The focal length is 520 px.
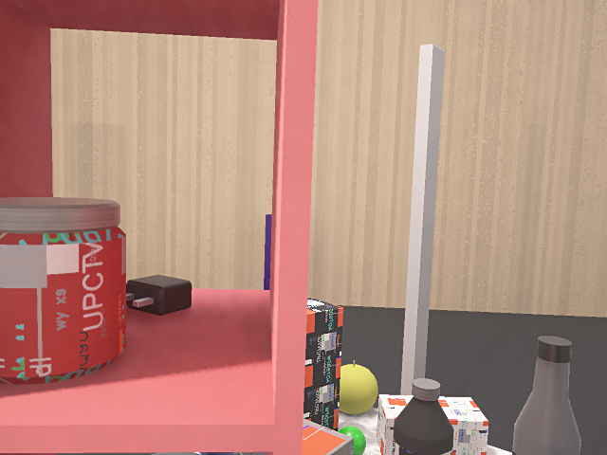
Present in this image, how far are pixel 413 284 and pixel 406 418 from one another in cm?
130.5

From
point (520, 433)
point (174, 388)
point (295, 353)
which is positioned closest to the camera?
point (295, 353)

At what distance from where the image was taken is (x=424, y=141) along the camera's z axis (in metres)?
1.778

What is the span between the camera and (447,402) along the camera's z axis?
2.417 ft

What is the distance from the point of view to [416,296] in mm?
1830

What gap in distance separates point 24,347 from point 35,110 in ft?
0.859

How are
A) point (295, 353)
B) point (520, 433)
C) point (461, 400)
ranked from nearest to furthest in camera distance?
point (295, 353)
point (520, 433)
point (461, 400)

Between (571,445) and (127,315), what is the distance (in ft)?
1.376

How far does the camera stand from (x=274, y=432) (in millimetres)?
239

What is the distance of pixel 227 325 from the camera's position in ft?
1.282

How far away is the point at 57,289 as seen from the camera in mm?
268

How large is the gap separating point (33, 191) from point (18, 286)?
0.713 ft

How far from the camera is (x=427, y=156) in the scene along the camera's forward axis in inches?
70.20

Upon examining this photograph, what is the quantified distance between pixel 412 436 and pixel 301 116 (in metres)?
0.435

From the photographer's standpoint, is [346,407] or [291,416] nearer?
[291,416]

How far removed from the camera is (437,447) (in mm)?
542

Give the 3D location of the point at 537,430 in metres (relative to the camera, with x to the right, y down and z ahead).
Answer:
(0.223, 0.194, 0.493)

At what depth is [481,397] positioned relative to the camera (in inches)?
95.52

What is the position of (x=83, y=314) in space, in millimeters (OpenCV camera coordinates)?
(-118, 47, 278)

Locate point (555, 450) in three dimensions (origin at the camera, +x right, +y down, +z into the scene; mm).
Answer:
(235, 209, 483)

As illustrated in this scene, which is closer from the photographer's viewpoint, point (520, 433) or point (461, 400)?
point (520, 433)

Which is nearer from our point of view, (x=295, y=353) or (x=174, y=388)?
(x=295, y=353)

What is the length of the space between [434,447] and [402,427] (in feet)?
0.123
